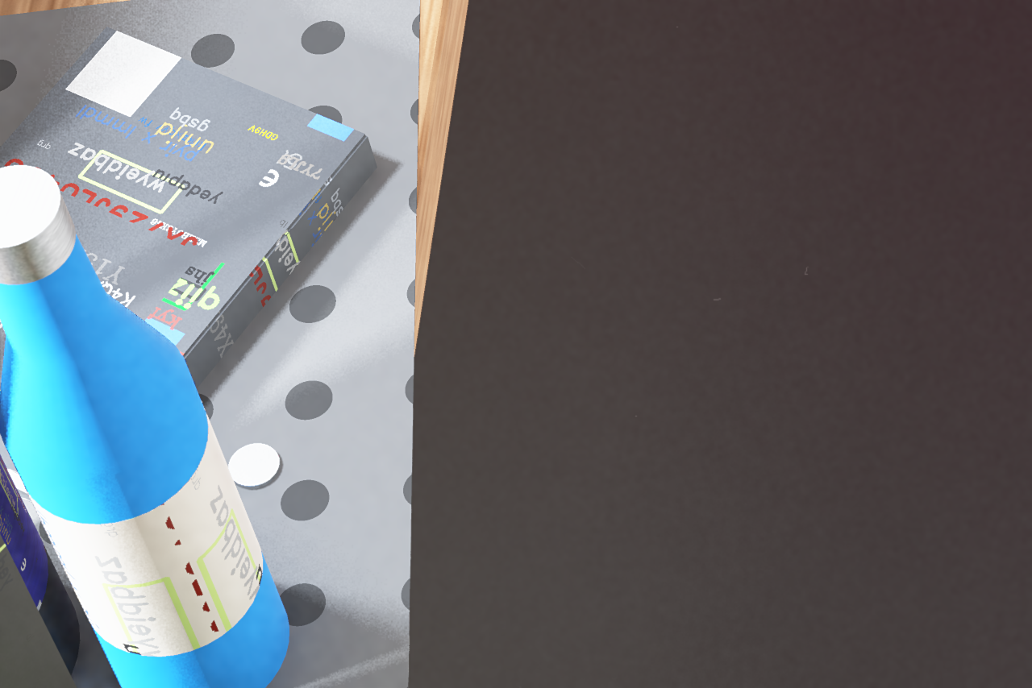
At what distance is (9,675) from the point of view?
40.98 inches

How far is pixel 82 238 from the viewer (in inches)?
51.14

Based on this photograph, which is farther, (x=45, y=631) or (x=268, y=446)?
(x=268, y=446)

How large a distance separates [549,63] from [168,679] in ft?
4.73

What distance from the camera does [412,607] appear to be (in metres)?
2.31

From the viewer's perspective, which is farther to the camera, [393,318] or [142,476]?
[393,318]

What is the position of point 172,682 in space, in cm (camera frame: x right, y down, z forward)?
(-11.1, 10.9, 117.0)

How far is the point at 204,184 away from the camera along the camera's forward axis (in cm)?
130.5

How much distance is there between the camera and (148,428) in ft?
3.54

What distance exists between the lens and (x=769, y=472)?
232.4cm

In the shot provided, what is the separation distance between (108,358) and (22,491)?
0.20 metres

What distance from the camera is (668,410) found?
2367mm

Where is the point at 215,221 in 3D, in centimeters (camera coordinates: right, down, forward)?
(-10.7, -4.3, 129.3)

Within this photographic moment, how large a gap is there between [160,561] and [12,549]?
0.199ft

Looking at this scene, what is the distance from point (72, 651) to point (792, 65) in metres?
1.40

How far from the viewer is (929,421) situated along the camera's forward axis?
232.7cm

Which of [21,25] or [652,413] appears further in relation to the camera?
[652,413]
